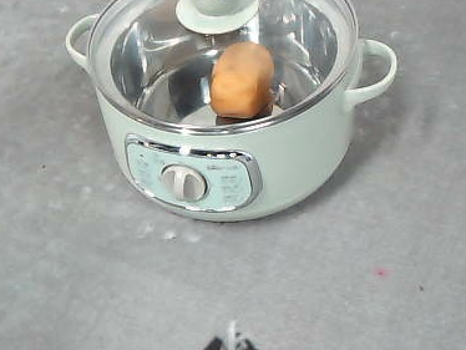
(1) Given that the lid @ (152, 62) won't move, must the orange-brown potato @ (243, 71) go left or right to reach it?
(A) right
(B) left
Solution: B
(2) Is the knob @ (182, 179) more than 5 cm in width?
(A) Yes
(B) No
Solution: B
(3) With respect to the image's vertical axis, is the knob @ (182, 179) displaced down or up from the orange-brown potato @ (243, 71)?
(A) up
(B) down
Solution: B
